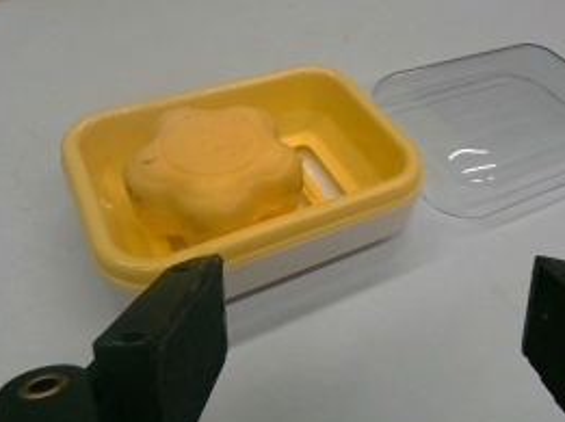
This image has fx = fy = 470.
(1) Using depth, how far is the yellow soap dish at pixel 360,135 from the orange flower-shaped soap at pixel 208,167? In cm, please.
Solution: Around 8.1 cm, point to point.
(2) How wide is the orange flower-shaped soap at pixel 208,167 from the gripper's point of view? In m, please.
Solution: Around 0.057 m across.
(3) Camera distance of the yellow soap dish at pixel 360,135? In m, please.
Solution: It's 0.215 m away.
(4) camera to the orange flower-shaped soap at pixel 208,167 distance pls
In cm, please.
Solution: Depth: 16.3 cm.
